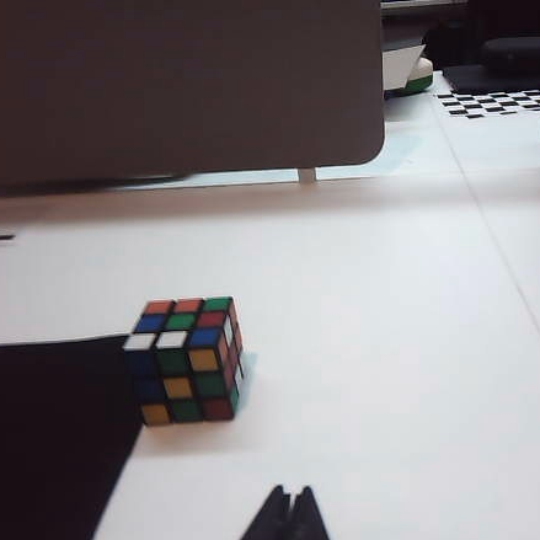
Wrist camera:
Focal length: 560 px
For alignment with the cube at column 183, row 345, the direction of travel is left.
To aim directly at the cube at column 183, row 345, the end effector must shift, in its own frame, down.
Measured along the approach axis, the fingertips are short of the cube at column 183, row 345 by 19.7 cm.
